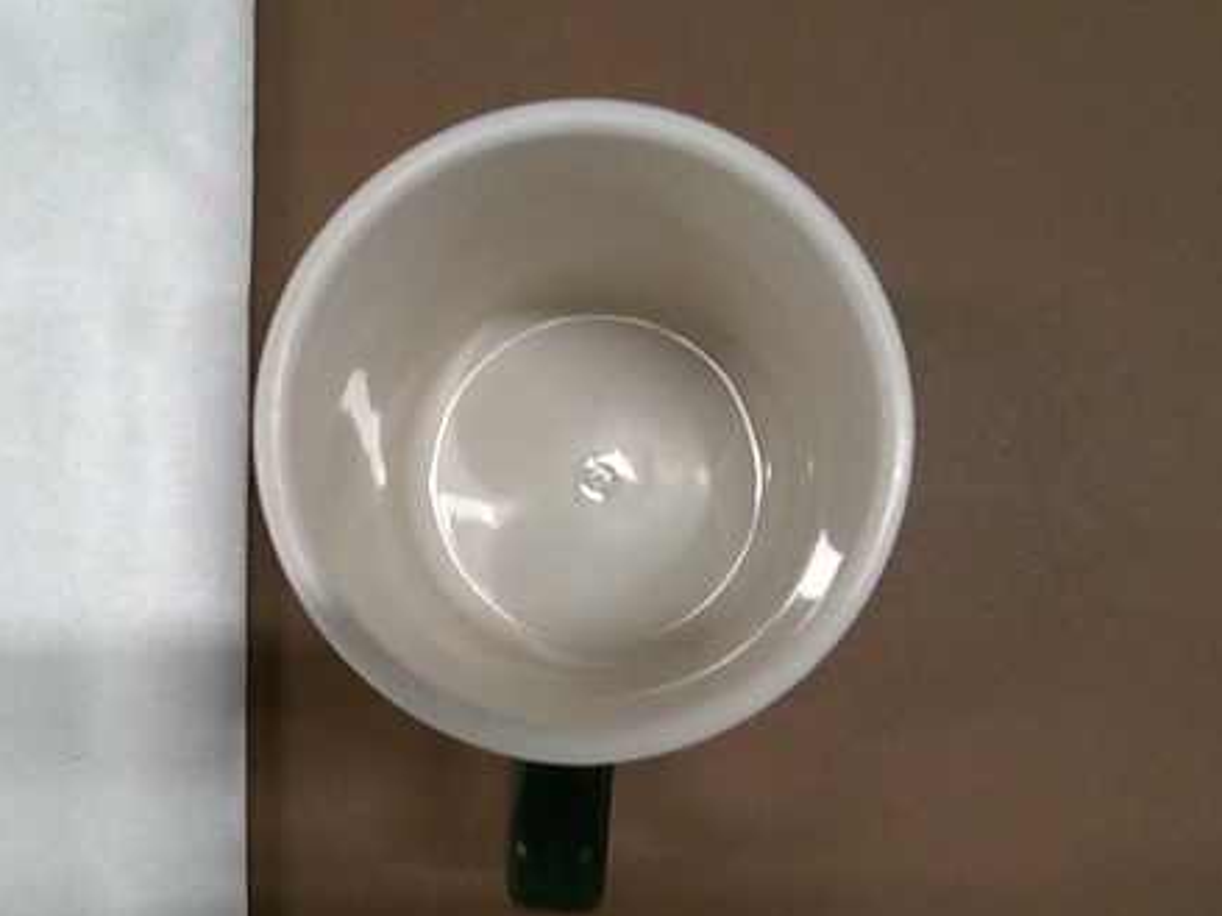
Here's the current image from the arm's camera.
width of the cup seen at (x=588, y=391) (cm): 9.6
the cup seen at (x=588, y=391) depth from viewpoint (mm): 237
